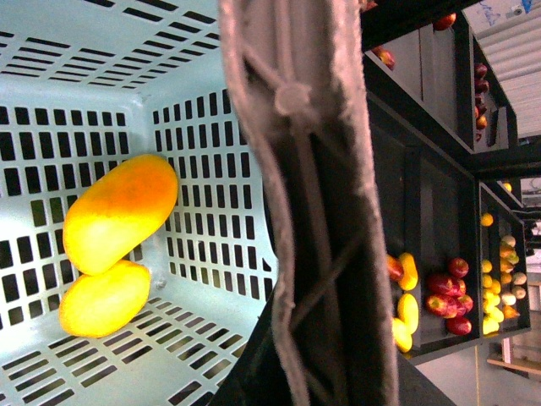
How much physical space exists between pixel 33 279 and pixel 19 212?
0.06 meters

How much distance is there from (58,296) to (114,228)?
92 millimetres

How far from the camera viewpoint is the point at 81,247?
0.25 metres

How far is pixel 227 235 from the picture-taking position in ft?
0.97

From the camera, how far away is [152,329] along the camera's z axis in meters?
0.29

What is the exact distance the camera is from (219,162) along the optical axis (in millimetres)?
284

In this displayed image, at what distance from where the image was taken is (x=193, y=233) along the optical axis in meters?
0.32

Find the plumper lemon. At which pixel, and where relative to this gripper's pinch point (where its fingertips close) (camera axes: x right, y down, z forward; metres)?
[104, 298], offset (-0.141, 0.051, 0.165)

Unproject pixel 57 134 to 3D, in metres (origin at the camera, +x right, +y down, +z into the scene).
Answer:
(-0.186, -0.064, 0.291)

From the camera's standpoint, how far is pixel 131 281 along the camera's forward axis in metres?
0.28

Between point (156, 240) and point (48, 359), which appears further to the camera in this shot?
point (156, 240)

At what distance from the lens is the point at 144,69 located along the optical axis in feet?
0.83

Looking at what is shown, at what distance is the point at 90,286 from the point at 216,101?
179mm

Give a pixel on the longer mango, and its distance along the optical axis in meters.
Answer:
(122,211), 0.256 meters

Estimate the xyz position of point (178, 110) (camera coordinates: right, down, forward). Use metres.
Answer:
(-0.082, -0.087, 0.301)

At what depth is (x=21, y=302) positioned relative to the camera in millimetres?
266

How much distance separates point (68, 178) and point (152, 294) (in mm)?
139
